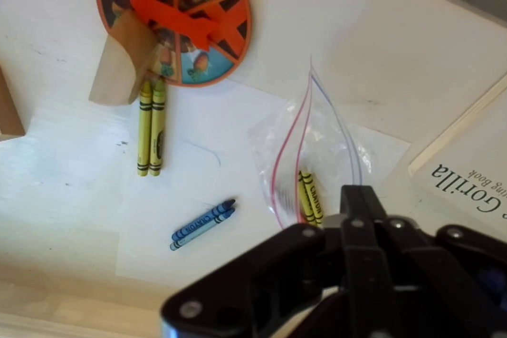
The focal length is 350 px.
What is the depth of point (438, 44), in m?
0.232
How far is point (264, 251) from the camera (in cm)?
10.9
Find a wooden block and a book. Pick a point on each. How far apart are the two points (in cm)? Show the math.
Wooden block: at (131, 41), depth: about 21.2 cm
Book: at (505, 164), depth: about 27.8 cm
Gap across the image: about 27.8 cm
Depth gap = 27.8 - 21.2 = 6.6 cm
Straight-line distance = sqrt(gap across the image^2 + depth gap^2) = sqrt(27.8^2 + 6.6^2) = 28.6 cm
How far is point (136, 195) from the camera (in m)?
0.324
